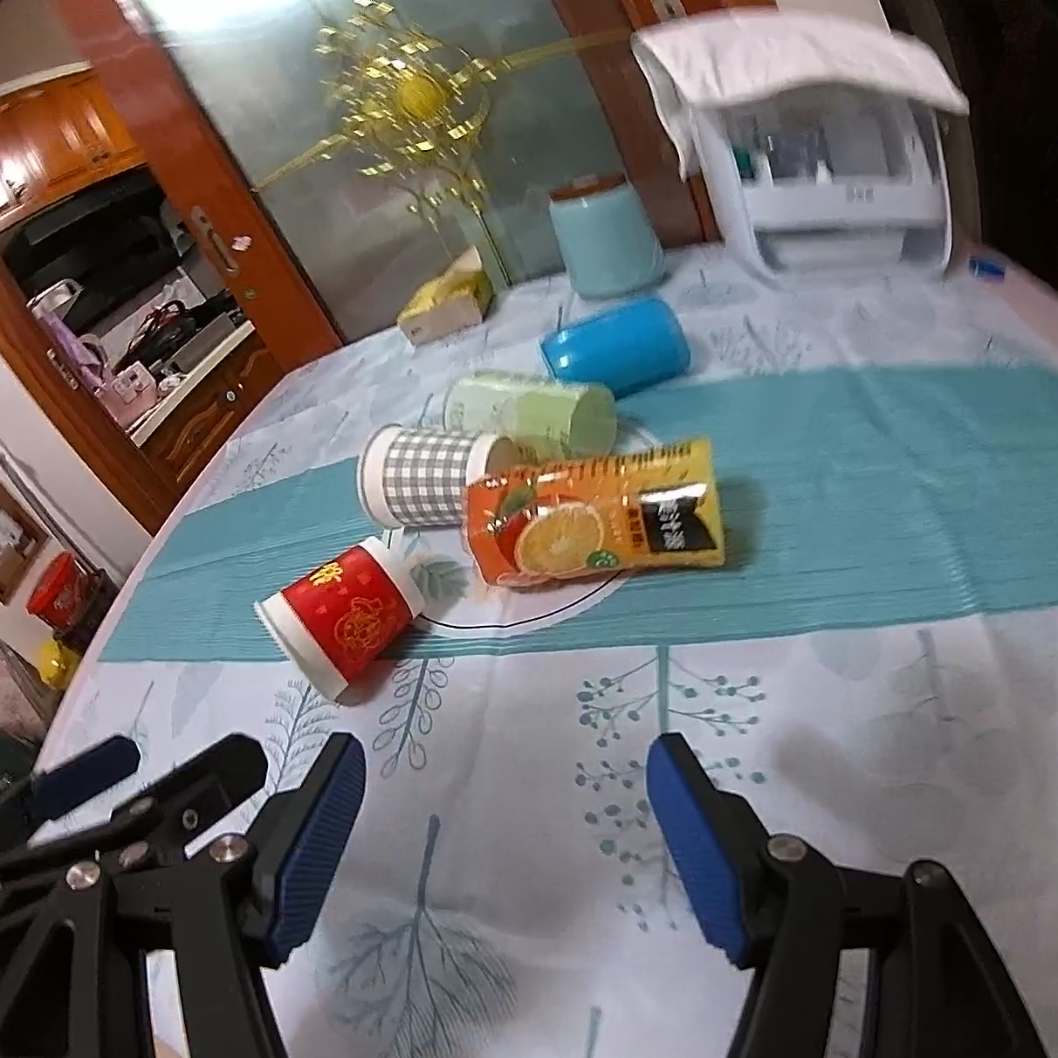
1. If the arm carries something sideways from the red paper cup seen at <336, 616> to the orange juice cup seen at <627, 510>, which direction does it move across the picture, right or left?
right
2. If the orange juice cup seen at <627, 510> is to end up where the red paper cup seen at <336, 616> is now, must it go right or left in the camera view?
left
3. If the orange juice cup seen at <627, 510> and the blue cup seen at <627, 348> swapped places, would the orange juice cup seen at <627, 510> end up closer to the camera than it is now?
no
